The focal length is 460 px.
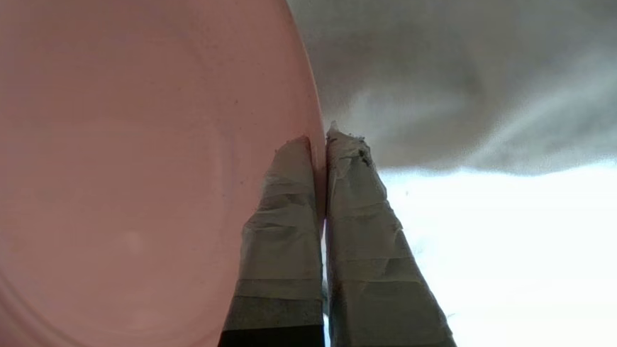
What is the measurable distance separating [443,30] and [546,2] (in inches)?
1.31

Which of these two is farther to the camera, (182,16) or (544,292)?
(544,292)

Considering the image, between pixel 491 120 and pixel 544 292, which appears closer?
pixel 491 120

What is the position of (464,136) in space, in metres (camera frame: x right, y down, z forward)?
(0.064, -0.015, 0.193)

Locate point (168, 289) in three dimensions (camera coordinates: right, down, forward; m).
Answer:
(-0.058, 0.048, 0.187)

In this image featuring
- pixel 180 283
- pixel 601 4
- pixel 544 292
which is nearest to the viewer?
pixel 601 4

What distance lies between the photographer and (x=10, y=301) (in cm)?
19.5

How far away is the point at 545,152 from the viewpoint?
187 millimetres

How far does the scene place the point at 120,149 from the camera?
18.1 cm

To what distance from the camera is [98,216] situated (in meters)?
0.189

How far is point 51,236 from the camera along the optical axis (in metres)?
0.193

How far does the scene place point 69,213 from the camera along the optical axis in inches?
7.50

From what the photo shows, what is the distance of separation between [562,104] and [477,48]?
37 millimetres

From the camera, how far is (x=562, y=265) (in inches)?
24.62

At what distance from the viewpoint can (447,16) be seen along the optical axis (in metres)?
0.168

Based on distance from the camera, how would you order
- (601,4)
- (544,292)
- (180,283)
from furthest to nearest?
(544,292)
(180,283)
(601,4)

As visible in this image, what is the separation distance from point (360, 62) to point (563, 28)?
2.73 inches

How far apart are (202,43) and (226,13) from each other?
15 millimetres

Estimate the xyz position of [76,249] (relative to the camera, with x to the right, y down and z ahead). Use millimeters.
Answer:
(-101, 33, 193)

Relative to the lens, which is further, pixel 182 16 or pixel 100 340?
pixel 100 340

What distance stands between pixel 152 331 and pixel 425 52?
0.516 feet

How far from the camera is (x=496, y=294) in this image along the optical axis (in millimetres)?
649

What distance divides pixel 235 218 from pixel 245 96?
0.045 m
